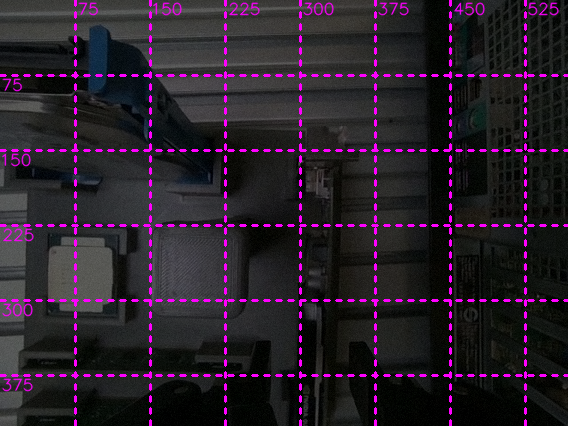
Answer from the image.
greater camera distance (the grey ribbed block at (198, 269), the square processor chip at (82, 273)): the square processor chip
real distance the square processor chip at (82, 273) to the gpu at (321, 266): 159 millimeters
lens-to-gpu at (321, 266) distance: 178 millimeters
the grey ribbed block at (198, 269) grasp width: 28 millimeters
